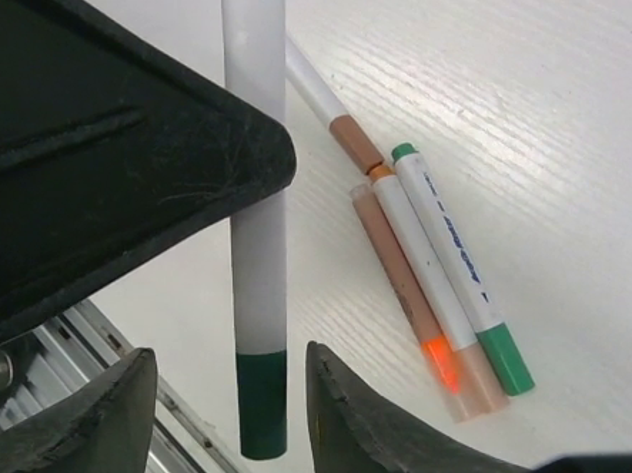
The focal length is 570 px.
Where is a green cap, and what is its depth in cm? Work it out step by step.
Position in the image: (495, 339)
Endpoints: (491, 330), (522, 392)
Size in pixels = √((522 − 491)² + (392 − 330)²) = 69 px
Actual size ≈ 2.9 cm
Distance = focal length × actual size / size in pixels = 570 × 2.9 / 69 = 24.0 cm
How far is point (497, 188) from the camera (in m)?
0.25
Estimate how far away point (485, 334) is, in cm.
24.0
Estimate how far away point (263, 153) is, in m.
0.12
